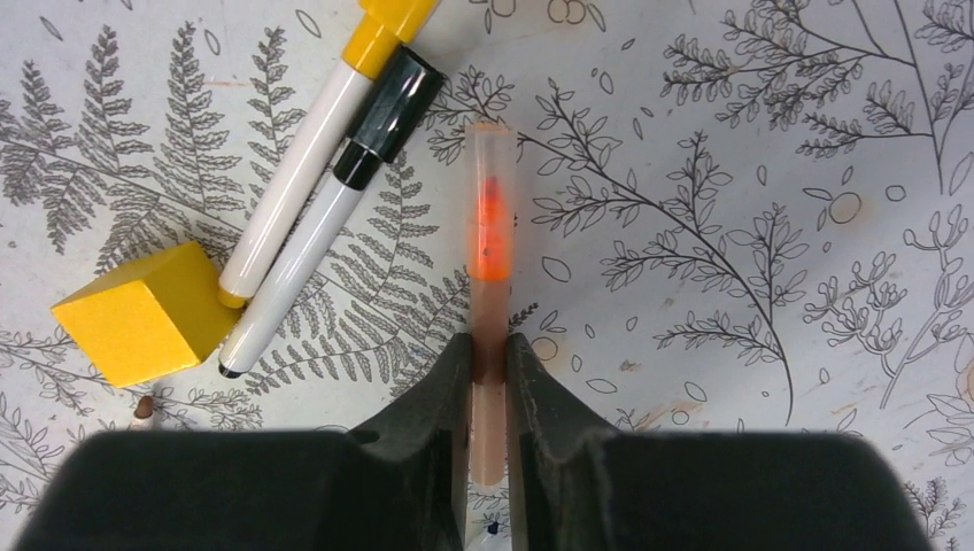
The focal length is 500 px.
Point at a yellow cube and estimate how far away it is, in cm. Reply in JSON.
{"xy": [144, 318], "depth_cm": 11.5}
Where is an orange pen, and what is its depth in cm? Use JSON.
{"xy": [492, 157], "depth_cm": 12.1}
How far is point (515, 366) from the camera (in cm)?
11.4
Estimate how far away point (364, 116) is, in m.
0.111
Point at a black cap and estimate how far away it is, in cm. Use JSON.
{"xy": [403, 91], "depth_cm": 10.9}
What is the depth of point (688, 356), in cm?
15.7
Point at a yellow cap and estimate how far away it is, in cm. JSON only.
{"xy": [366, 46], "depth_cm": 10.6}
